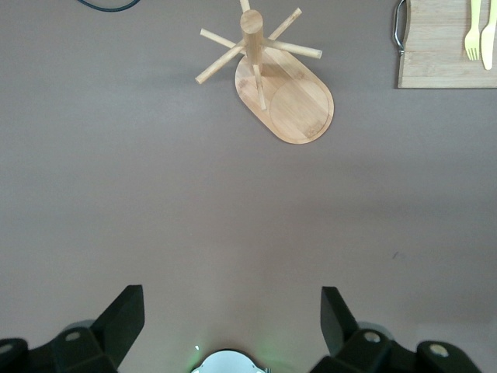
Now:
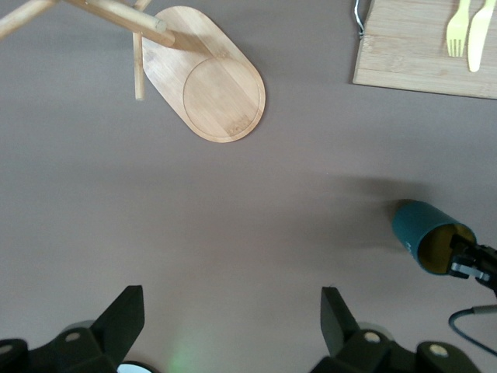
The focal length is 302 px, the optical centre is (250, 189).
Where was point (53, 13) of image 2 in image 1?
[165, 60]
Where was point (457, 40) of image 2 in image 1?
[473, 48]
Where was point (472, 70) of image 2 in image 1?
[487, 68]
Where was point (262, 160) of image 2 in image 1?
[332, 155]
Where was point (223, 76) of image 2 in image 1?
[300, 93]
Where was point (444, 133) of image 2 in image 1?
[471, 117]
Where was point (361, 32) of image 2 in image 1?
[401, 50]
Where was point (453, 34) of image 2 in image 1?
[469, 45]
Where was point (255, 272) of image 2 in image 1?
[332, 250]
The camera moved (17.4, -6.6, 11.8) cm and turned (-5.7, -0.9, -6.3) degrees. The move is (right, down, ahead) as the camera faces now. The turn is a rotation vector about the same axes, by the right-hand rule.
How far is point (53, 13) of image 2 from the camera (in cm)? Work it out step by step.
In image 1: (165, 60)
Lens distortion: small
Corrected for the turn = (165, 60) rotated by (5.7, 0.9, 6.3) degrees = (183, 15)
Shift in x = 183 - 53 = 130 px
Pixels from centre = 183 - 250 = -67 px
Depth = (focal length * move right - pixels from centre * move ahead) / shift = (302 * 17.4 - (-67) * 11.8) / 130 = (5254.8 - (-790.6)) / 130 = 6045.4 / 130 = 46.5 cm
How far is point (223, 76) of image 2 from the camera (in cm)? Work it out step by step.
In image 1: (300, 93)
Lens distortion: small
Corrected for the turn = (300, 93) rotated by (5.7, 0.9, 6.3) degrees = (319, 65)
Shift in x = 319 - 223 = 96 px
Pixels from centre = 319 - 250 = 69 px
Depth = (focal length * move right - pixels from centre * move ahead) / shift = (302 * 17.4 - 69 * 11.8) / 96 = (5254.8 - 814.2) / 96 = 4440.6 / 96 = 46.3 cm
